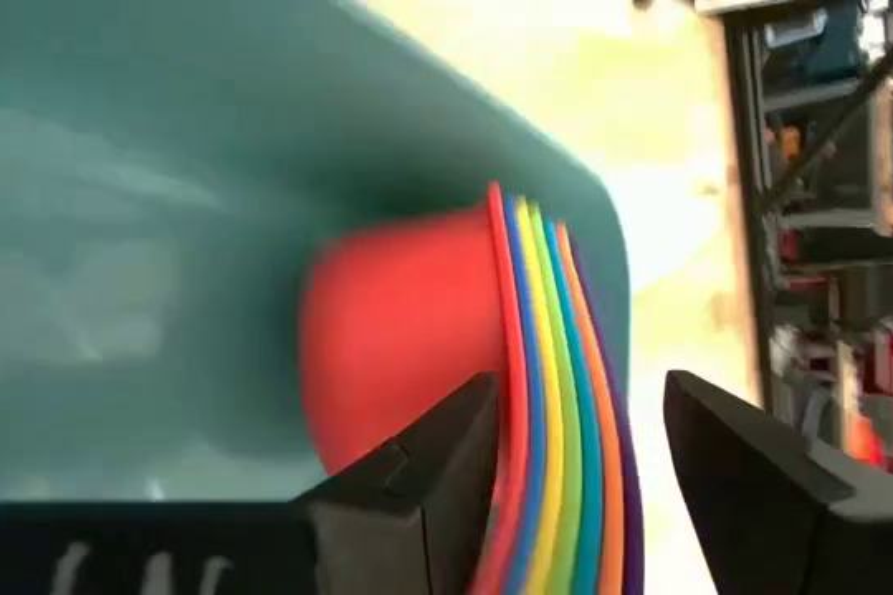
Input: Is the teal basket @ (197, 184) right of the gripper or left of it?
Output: left
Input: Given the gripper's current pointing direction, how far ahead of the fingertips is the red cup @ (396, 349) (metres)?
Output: 0.019 metres
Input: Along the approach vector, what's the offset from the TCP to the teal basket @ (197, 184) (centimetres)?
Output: 5.2 centimetres
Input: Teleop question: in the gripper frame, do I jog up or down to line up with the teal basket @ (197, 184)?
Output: up
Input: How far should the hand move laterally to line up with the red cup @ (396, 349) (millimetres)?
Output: left 42 millimetres
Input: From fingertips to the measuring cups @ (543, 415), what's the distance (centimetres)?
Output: 0.9 centimetres
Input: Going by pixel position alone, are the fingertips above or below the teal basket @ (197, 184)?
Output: below
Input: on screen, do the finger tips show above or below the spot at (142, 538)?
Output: above
